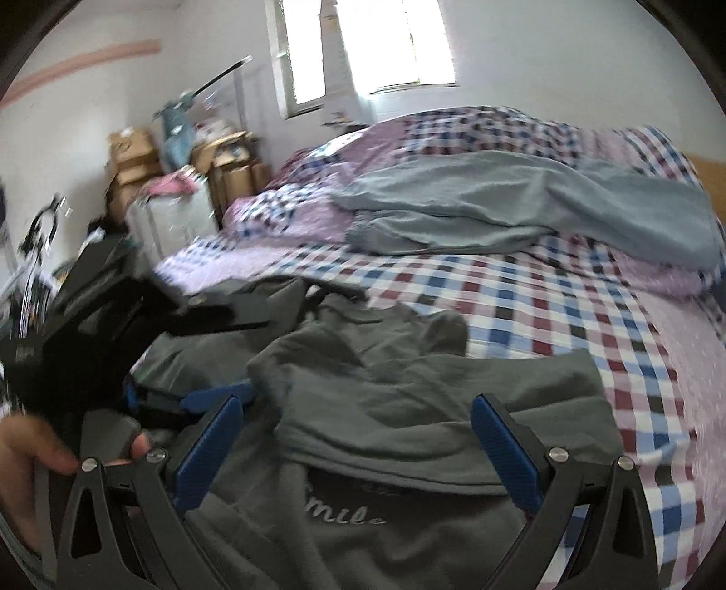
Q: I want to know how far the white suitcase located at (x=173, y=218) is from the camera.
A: About 107.7 centimetres.
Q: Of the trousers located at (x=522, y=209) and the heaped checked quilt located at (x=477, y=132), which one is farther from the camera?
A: The heaped checked quilt.
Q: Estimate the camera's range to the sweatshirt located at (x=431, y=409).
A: About 18.2 centimetres.
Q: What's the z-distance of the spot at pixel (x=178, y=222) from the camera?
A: About 111.1 centimetres.
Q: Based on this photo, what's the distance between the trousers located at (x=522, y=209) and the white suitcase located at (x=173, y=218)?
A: About 139.7 centimetres.
